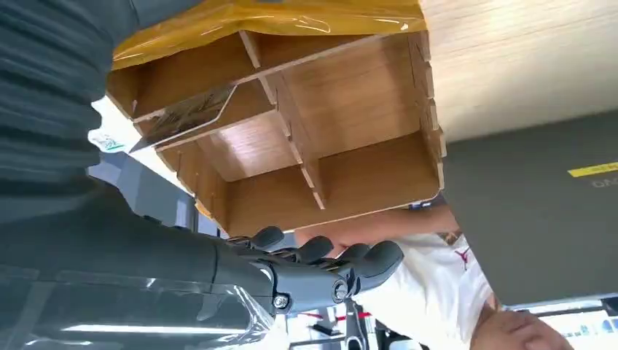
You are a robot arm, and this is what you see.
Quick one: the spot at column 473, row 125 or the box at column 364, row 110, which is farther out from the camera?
The spot at column 473, row 125.
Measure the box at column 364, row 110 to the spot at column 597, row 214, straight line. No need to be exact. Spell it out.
Twenty-eight centimetres.
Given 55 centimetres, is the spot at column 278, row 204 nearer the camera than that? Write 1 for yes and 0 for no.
1
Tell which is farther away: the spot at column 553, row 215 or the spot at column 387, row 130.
The spot at column 553, row 215.
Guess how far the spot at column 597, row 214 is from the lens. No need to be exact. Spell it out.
Thirty-two centimetres.
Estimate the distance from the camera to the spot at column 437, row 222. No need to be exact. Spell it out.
Sixty-nine centimetres.
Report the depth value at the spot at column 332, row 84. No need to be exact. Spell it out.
Twenty-five centimetres.
